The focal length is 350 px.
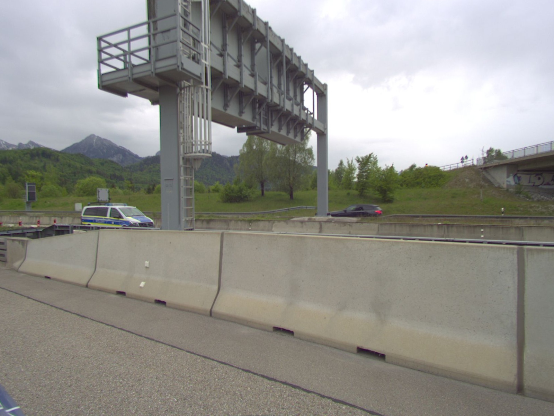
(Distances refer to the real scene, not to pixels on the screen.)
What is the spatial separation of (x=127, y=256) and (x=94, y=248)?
1288 mm

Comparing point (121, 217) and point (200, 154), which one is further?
point (121, 217)

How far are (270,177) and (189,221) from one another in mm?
41788

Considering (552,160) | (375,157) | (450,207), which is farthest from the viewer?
(375,157)

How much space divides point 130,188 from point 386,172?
46.2 metres

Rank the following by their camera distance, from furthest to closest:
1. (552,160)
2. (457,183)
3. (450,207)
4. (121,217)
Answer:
1. (457,183)
2. (552,160)
3. (450,207)
4. (121,217)

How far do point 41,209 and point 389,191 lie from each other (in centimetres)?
6481

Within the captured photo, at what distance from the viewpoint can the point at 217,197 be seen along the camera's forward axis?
62.8 m

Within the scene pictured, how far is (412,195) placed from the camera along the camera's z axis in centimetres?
5344

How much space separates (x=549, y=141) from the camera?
44.1m

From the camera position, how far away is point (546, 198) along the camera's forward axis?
47.2 m

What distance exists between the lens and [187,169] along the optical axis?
959 centimetres

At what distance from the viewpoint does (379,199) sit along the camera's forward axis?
51.0 m

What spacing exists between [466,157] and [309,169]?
31.9 metres

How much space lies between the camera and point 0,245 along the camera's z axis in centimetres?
981

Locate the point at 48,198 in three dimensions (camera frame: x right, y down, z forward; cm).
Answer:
(-5141, -207, 7496)

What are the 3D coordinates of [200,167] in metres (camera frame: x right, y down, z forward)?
(-2.16, -1.09, 9.59)

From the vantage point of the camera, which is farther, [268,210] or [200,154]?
[268,210]

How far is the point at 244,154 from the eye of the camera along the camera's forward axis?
193 feet

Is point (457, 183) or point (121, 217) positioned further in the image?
point (457, 183)

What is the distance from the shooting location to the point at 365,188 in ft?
172

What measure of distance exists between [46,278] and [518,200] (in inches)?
2145

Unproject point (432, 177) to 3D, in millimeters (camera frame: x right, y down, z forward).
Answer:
(25945, -4983, 59280)
